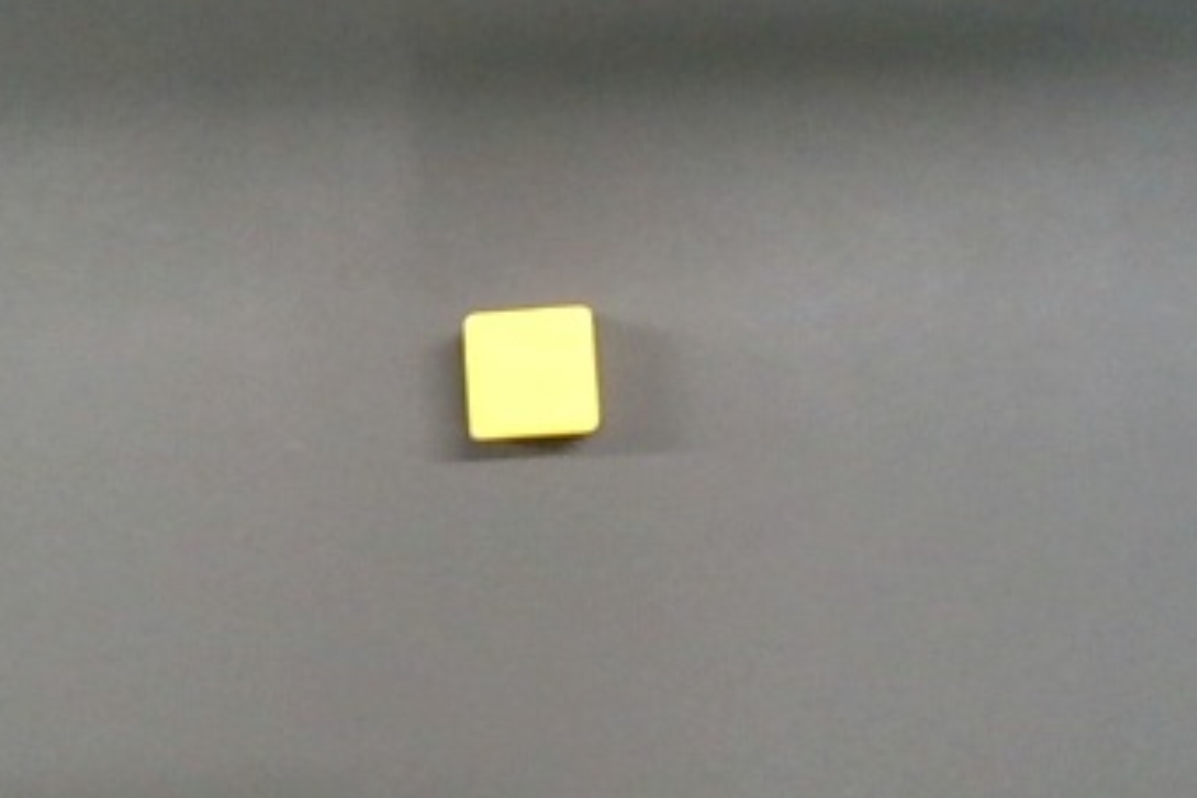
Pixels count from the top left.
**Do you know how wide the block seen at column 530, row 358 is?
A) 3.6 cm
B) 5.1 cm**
B

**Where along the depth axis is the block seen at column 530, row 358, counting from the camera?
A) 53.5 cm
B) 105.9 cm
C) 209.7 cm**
A

